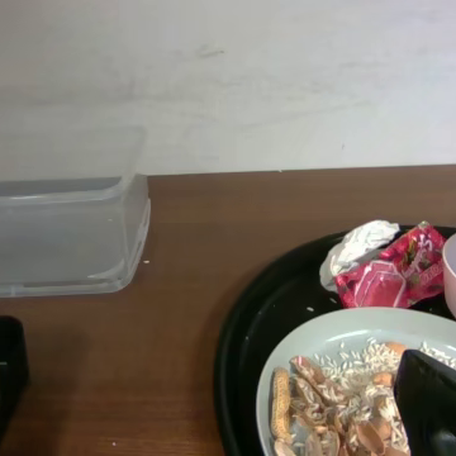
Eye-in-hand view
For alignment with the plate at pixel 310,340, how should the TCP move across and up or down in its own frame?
right 8.3 centimeters and down 13.5 centimeters

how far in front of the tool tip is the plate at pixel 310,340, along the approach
16.6 centimeters

